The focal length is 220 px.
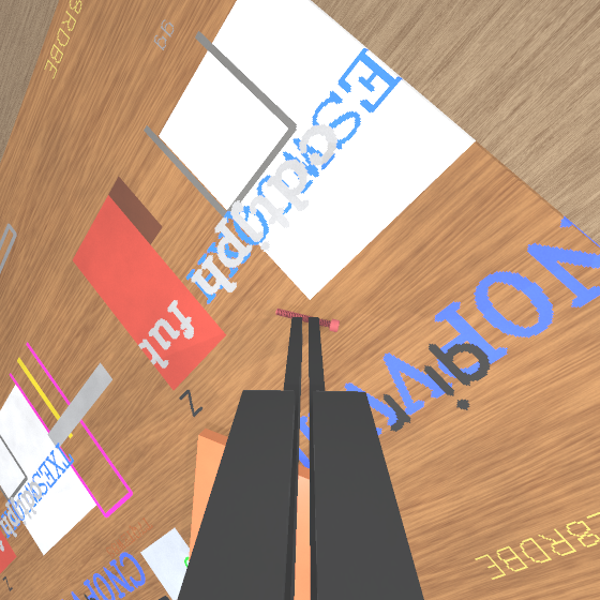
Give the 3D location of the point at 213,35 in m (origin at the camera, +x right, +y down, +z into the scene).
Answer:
(-0.045, -0.139, 0.113)

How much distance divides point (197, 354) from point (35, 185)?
7.26 inches

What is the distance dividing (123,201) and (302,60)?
5.26 inches

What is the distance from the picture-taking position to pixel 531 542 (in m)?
0.098

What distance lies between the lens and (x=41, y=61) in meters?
0.149

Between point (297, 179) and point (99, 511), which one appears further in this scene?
point (99, 511)

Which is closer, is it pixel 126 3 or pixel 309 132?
pixel 309 132

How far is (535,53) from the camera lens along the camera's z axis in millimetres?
599

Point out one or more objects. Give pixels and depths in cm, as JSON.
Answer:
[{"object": "bolt", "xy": [323, 321], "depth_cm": 10.9}]

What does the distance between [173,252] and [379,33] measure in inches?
41.52

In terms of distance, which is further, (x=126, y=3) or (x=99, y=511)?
(x=99, y=511)

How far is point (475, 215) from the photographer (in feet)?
0.297

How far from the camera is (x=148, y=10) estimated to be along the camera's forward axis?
122mm

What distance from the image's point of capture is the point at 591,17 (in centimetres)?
56.2

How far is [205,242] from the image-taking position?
0.128m

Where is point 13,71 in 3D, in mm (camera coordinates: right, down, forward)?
(-1571, -1253, 1180)

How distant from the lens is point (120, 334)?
0.156 meters

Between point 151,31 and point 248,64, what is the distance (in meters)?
0.069
